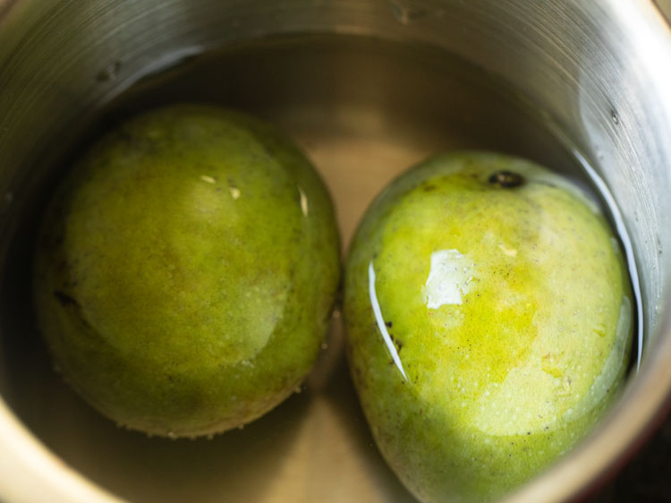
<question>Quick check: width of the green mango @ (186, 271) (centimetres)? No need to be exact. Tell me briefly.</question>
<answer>About 8 cm across.</answer>
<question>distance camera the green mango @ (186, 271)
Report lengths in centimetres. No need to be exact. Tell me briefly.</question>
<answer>I'd say 27 cm.</answer>
